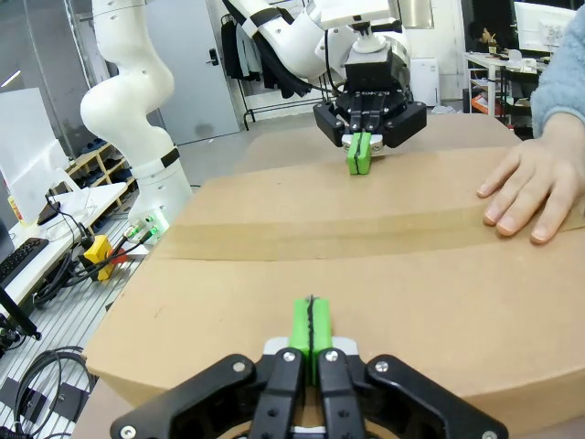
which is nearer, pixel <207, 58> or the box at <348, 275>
The box at <348, 275>

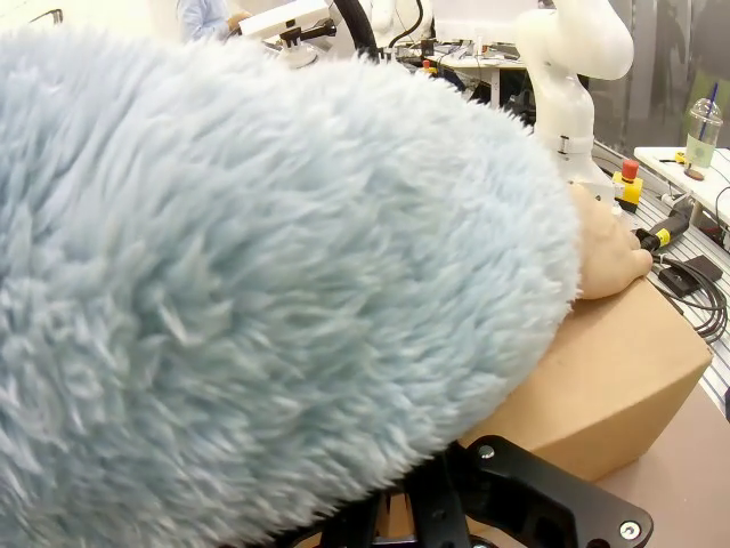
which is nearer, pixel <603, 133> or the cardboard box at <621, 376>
The cardboard box at <621, 376>

